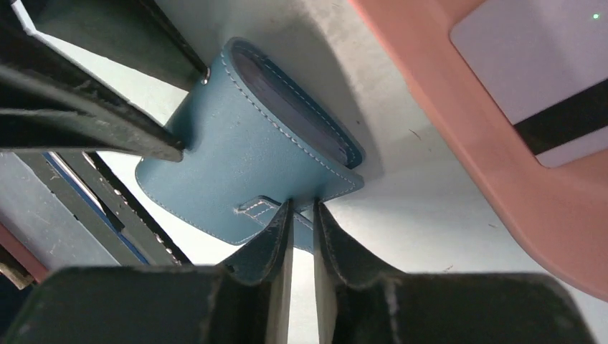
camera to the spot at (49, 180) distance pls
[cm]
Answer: 30.6
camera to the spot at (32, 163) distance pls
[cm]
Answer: 30.2
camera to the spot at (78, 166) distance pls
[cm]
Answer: 26.8
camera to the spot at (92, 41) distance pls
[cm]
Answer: 13.4
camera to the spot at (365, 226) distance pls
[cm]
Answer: 15.4
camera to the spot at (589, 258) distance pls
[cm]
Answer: 7.7
